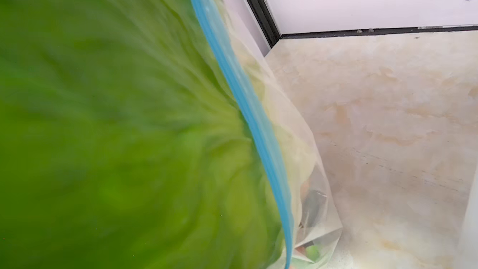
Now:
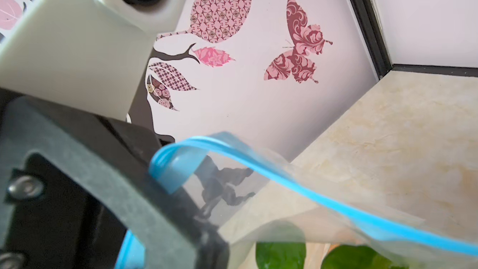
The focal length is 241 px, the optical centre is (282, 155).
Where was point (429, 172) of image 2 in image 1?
[314, 114]
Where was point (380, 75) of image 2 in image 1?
[271, 44]
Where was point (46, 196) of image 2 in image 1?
moved
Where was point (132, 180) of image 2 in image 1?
moved
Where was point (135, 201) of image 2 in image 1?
moved
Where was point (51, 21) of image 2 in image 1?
out of view
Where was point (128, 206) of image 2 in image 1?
moved
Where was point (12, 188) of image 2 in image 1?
out of view
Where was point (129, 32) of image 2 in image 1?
out of view
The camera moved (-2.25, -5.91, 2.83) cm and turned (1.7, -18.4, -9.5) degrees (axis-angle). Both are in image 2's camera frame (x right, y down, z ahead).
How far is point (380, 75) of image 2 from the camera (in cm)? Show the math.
Same point in image 1: (271, 44)
Lens distortion: small, but non-square pixels can throw off triangulation
Depth ≈ 65.3 cm
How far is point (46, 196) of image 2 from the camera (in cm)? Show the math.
Same point in image 1: it moved, so can't triangulate
Depth ≈ 7.5 cm
